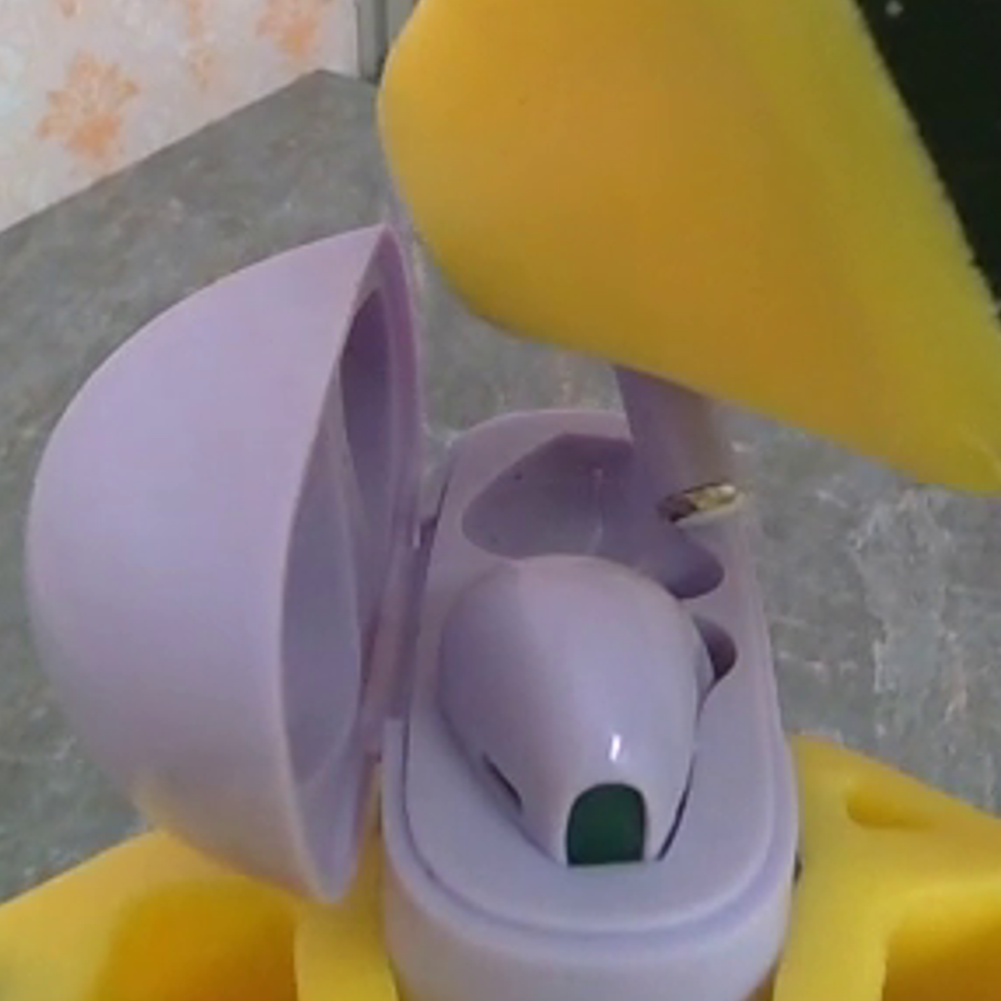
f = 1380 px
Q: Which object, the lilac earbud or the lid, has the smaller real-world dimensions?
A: the lilac earbud
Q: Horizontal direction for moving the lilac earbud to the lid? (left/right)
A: left
